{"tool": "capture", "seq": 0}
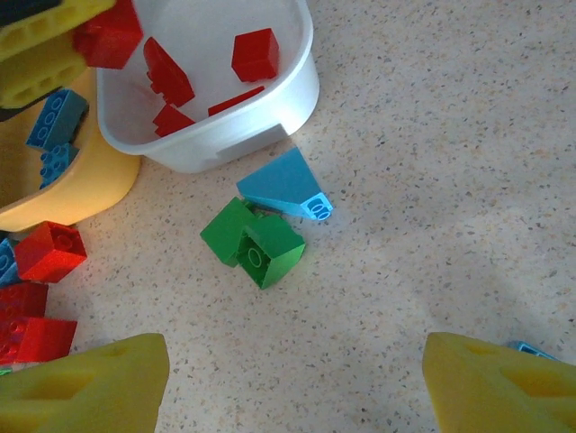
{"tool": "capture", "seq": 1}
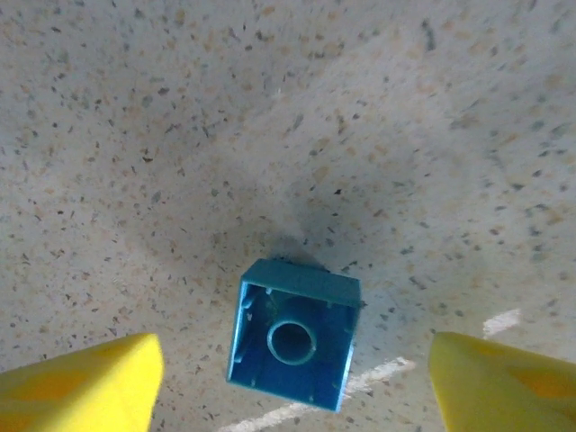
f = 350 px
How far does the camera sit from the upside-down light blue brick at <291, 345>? approx. 9.9 centimeters
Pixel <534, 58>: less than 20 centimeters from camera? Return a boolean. true
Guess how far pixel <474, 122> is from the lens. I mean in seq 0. approx. 22.6 centimeters
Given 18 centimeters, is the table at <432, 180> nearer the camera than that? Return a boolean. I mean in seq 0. false
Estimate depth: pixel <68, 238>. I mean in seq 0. approx. 30.0 centimeters
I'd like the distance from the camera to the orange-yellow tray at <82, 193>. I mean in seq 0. approx. 26.9 centimeters
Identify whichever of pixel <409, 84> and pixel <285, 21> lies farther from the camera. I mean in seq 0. pixel <285, 21>
